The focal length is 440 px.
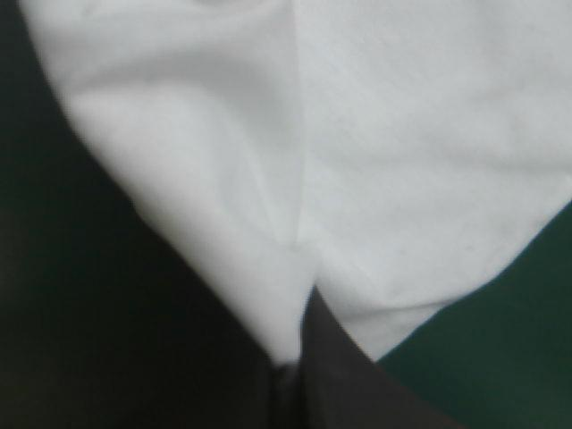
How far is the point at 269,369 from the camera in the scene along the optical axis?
2.99 inches

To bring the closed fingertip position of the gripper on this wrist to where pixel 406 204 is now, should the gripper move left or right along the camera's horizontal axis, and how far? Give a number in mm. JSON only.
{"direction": "right", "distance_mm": 34}

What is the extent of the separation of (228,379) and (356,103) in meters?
0.08

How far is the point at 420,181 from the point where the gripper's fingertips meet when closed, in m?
0.05

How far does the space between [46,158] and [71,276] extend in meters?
0.03

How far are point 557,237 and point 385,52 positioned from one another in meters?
0.08

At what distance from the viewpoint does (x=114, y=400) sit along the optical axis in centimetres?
11.1

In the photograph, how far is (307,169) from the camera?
119 millimetres

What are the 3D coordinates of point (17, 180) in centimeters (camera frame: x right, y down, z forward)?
(-5.8, -0.3, 9.8)

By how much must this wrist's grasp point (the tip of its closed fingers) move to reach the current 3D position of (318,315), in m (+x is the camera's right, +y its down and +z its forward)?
(0.006, -0.005, -0.026)

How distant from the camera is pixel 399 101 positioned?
126 millimetres

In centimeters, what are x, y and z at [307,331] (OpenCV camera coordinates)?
(0.5, 2.8, 8.8)

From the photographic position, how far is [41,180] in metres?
0.10

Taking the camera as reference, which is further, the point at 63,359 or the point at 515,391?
the point at 515,391

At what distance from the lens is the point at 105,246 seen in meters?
0.10

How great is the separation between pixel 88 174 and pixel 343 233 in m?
0.07

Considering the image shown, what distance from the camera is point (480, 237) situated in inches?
5.37

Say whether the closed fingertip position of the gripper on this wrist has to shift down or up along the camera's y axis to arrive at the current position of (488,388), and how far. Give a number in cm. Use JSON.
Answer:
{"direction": "down", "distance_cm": 3.2}

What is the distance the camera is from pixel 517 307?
0.14 meters

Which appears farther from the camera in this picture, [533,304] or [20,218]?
[533,304]

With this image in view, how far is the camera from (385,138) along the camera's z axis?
125 millimetres

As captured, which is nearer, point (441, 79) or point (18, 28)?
point (18, 28)

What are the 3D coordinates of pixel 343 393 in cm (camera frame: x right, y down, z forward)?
(0.9, 3.0, 6.7)

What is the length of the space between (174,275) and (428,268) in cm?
7.2

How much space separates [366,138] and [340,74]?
0.02 metres
